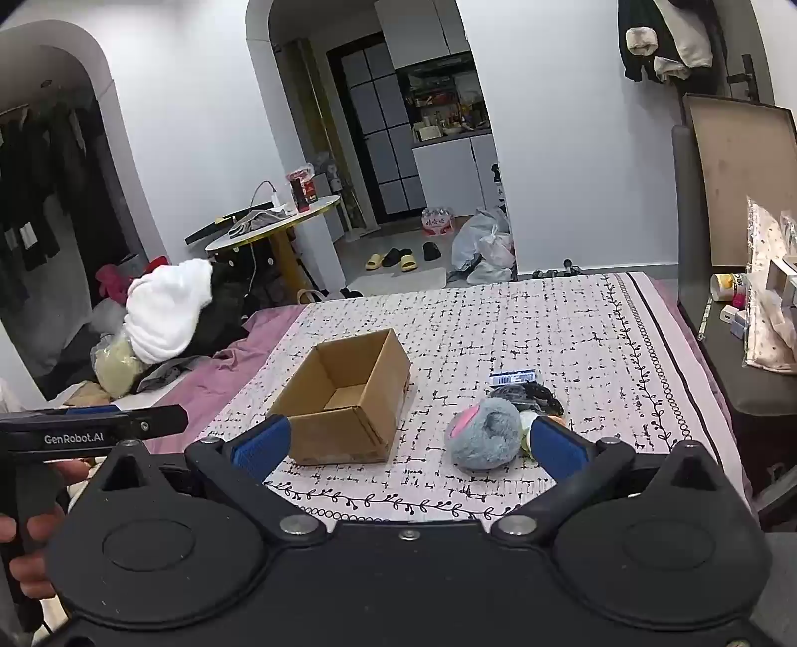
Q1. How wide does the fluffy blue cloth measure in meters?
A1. 0.09

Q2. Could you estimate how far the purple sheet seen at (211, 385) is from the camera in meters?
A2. 0.82

